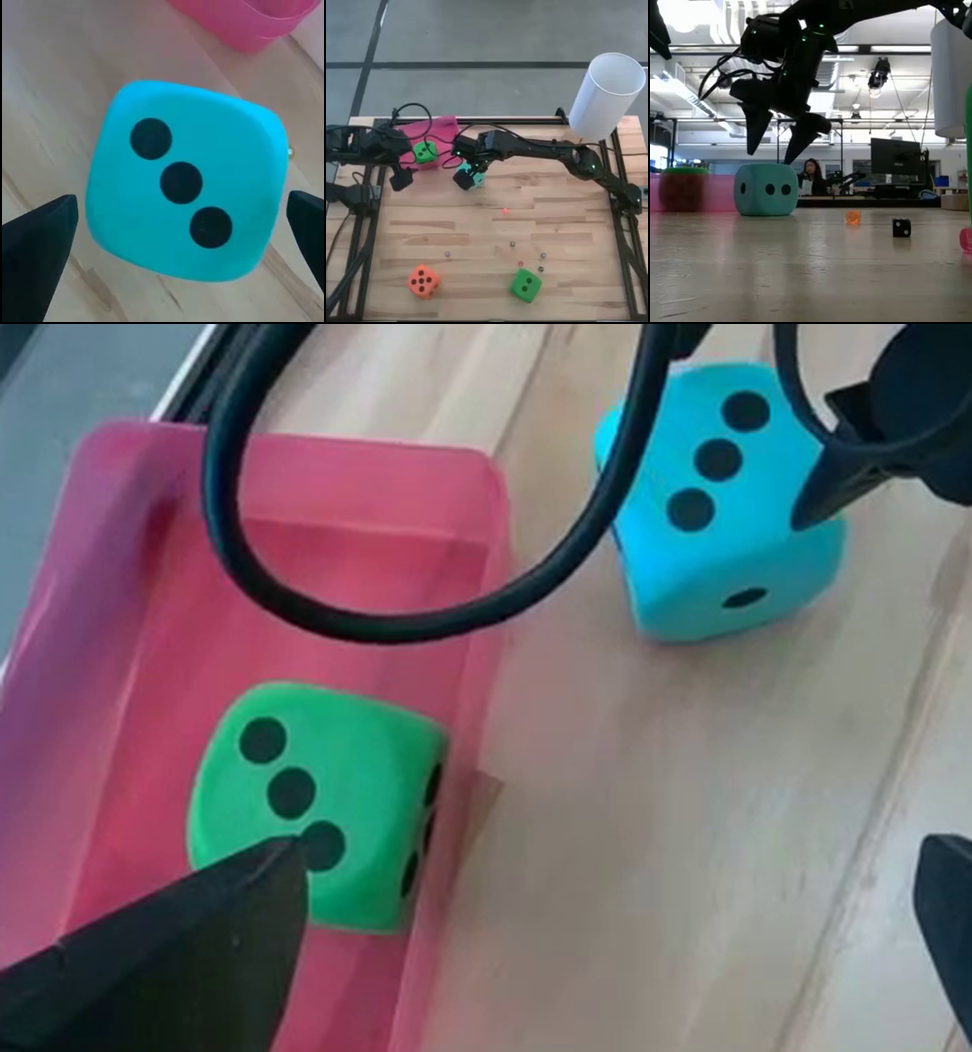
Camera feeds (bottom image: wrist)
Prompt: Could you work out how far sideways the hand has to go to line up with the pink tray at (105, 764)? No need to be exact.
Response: Close to 8 inches left.

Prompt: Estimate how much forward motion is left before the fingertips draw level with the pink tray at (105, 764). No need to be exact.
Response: The pink tray at (105, 764) is 11 inches ahead.

